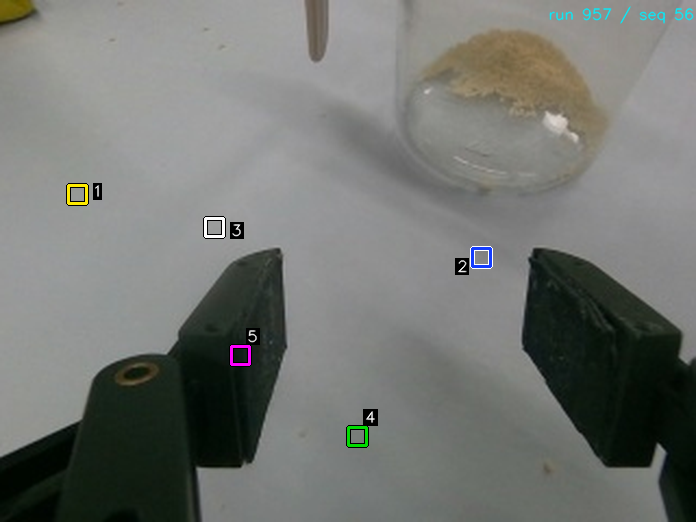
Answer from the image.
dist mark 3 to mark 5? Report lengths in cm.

~10.4 centimeters.

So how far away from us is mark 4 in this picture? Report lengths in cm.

~12.7 centimeters.

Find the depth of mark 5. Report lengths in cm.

~6.9 centimeters.

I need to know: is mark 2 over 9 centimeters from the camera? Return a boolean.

True

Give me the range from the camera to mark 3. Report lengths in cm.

~16.5 centimeters.

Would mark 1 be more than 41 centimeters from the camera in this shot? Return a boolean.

False

